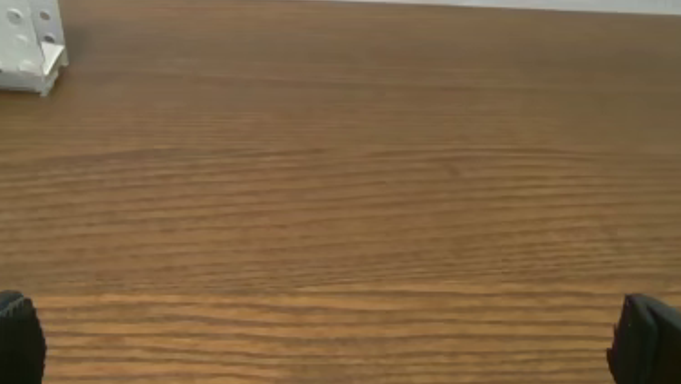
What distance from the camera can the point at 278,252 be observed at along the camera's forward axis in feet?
1.066

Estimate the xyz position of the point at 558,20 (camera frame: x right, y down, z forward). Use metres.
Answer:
(0.229, -0.181, 0.614)

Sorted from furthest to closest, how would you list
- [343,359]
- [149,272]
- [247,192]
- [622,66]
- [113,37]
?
[622,66] → [113,37] → [247,192] → [149,272] → [343,359]

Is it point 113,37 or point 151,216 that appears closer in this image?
point 151,216

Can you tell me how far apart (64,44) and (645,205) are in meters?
0.427

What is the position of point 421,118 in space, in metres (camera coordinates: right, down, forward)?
(0.060, -0.056, 0.443)

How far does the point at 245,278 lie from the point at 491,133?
0.225m

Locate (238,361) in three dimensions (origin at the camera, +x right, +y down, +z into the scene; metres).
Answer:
(-0.046, 0.076, 0.273)

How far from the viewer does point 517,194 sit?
1.272 feet

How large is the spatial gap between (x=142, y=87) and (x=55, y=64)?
0.217ft

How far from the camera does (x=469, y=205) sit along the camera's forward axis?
0.374m

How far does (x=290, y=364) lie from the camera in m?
0.274

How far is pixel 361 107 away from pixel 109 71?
197 millimetres

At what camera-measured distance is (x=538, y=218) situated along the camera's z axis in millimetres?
371

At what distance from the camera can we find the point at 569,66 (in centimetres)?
53.9

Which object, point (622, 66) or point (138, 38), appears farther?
point (622, 66)

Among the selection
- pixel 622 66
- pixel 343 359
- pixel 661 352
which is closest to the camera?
pixel 661 352

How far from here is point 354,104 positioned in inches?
17.66

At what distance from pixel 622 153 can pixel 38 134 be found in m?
0.410

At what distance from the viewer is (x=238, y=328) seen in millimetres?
285

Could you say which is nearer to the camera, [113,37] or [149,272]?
[149,272]

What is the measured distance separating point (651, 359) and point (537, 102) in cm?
42.4

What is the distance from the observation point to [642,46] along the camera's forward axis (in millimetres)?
588
